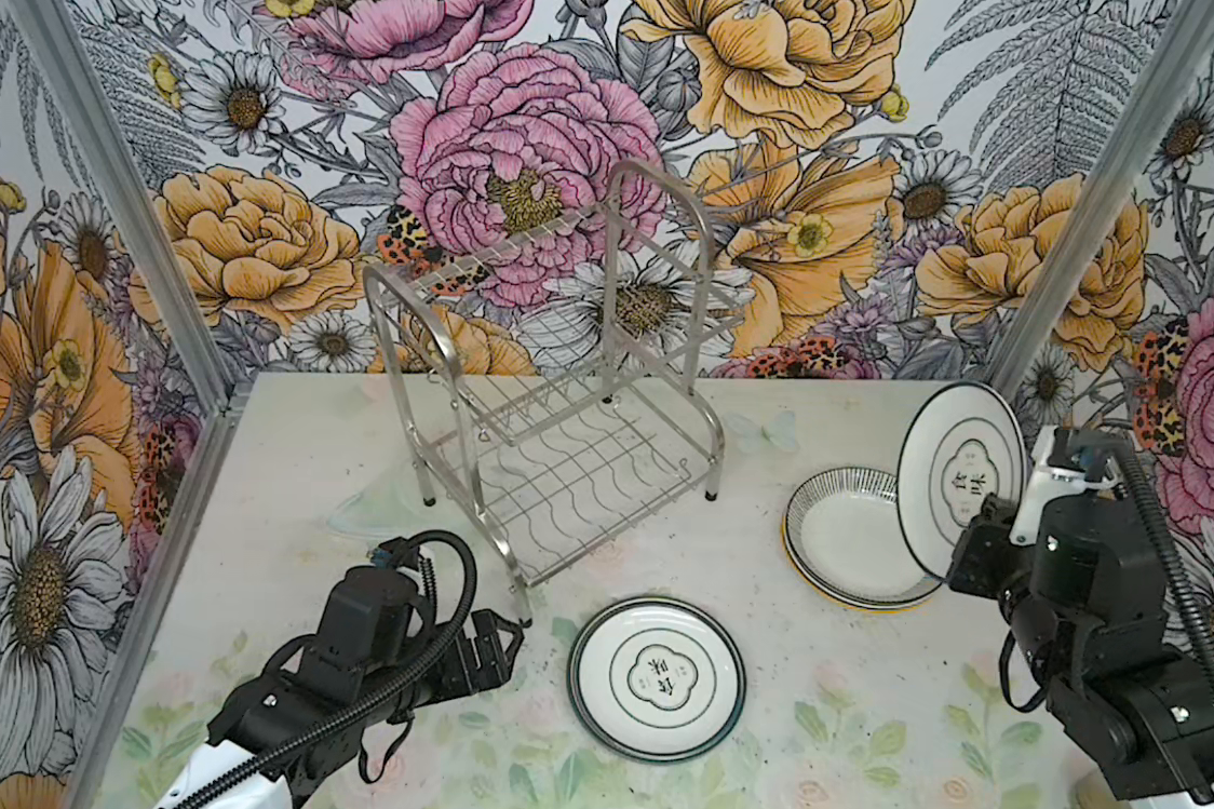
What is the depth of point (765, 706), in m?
0.919
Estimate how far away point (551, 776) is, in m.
0.870
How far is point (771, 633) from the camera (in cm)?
98.2
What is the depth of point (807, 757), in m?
0.887
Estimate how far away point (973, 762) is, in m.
0.880
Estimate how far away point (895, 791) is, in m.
0.868
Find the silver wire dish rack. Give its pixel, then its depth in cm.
(567, 418), 76.6 cm
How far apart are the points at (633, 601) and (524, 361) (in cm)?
43.4
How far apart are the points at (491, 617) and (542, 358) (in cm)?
60.2
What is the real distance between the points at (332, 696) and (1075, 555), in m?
0.502
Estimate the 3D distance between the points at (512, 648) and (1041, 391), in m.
0.896
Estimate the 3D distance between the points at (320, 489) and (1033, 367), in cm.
103.9
